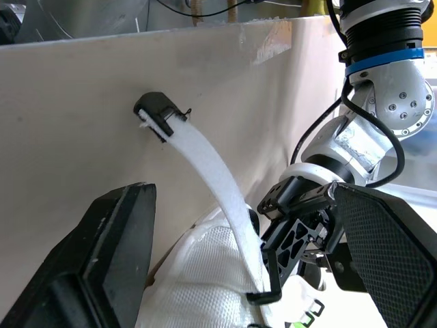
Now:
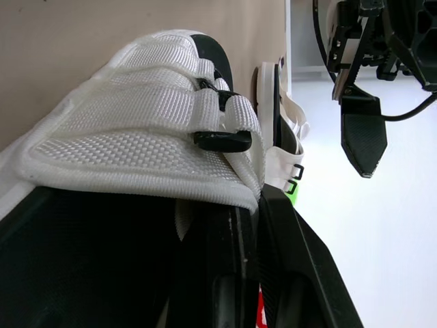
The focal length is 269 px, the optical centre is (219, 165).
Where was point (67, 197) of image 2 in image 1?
out of view
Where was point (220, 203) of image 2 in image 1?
out of view
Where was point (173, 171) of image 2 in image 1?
out of view
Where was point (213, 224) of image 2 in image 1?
on the gripper
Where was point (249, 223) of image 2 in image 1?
on the gripper
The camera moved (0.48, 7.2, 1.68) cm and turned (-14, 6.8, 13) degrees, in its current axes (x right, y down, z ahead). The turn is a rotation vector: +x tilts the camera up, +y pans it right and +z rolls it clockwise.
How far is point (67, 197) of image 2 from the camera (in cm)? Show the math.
In image 1: out of view, so can't triangulate
Estimated depth ≈ 6.7 cm
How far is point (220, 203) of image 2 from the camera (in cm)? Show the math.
In image 1: out of view, so can't triangulate
Estimated depth ≈ 6.4 cm
